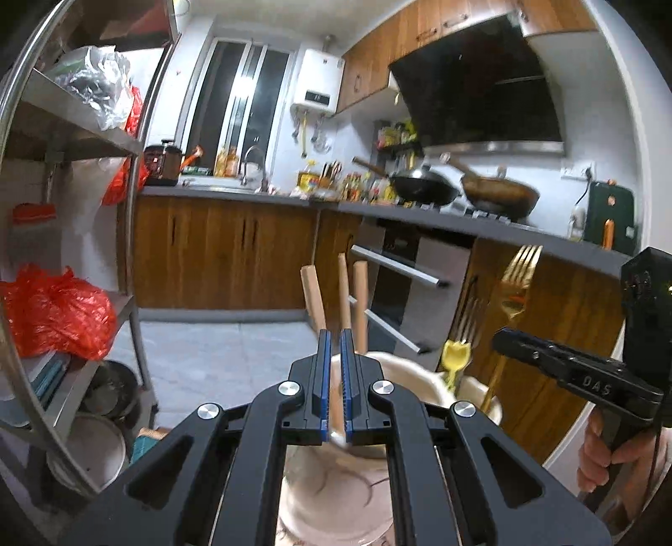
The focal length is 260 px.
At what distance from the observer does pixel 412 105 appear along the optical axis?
1.20 meters

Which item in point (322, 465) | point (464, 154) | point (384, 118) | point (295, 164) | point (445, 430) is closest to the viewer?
point (445, 430)

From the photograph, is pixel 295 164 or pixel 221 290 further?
pixel 295 164

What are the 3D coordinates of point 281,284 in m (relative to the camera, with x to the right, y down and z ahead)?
(-0.311, 0.051, 1.549)

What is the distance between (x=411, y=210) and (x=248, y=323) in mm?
1197

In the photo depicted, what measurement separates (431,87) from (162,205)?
1550 millimetres

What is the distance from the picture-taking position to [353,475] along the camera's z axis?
3.57 inches

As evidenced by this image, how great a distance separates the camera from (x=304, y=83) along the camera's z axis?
1.57m

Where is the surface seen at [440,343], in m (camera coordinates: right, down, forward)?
(0.308, 0.193, 0.677)

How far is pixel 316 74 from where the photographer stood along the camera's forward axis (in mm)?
1569

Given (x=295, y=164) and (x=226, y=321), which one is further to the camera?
(x=295, y=164)

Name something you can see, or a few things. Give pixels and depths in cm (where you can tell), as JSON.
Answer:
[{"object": "gold fork", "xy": [514, 286]}, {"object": "cream ceramic holder", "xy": [402, 370], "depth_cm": 15.0}]

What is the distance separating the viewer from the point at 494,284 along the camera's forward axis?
20.81 inches

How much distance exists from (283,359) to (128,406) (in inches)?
32.35

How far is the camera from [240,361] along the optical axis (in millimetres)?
1165

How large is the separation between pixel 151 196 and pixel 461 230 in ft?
4.64

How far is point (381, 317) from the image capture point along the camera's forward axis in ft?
3.09

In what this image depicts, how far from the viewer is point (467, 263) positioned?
23.88 inches
